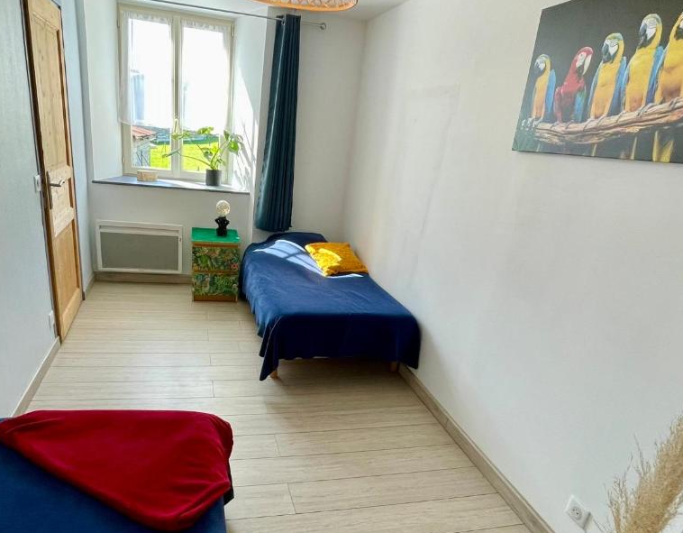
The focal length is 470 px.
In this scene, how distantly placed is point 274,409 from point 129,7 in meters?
3.76

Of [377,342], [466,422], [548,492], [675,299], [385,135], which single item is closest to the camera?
[675,299]

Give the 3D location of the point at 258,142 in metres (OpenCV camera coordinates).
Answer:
(-0.71, -1.05, 4.08)

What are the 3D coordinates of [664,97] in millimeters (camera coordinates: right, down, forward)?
(994, -517, 1455)

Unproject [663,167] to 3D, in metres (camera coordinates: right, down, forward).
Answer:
(1.00, -0.31, 1.46)

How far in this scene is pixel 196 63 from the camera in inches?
176

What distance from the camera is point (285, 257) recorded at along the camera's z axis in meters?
3.84

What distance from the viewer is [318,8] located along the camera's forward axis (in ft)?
5.78

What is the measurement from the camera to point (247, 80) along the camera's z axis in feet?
14.0

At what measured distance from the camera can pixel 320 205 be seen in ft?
14.2

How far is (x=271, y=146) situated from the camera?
3.94 m

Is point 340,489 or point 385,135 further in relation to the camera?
point 385,135

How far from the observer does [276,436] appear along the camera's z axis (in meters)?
2.38

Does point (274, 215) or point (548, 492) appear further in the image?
point (274, 215)

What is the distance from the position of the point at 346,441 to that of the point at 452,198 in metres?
1.42

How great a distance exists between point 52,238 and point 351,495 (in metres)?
2.23

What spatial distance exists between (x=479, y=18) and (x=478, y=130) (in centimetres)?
57

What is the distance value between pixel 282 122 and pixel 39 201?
1926 mm

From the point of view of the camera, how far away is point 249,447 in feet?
7.45

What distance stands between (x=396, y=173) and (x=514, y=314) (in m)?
1.58

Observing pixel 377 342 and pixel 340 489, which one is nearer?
pixel 340 489

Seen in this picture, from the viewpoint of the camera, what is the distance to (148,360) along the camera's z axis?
2948 millimetres

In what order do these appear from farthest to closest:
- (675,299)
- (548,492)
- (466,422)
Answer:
(466,422)
(548,492)
(675,299)
